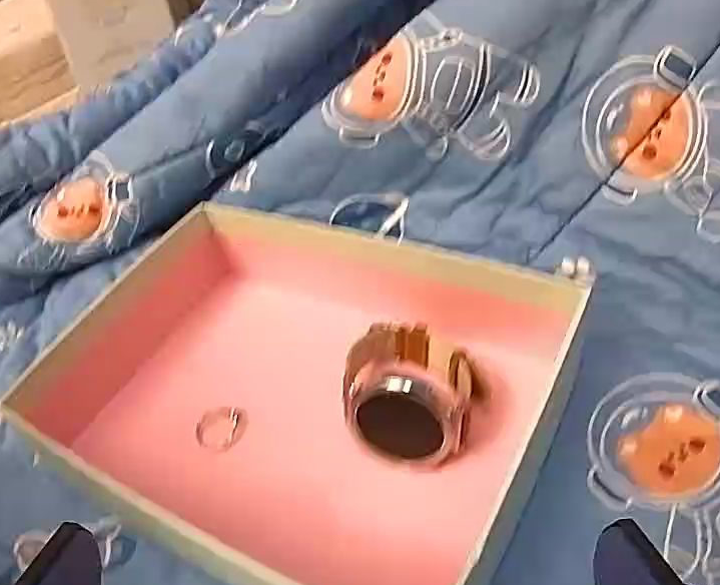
Say whether point 607,420 sits closer to the lens than point 191,535 does.
=> no
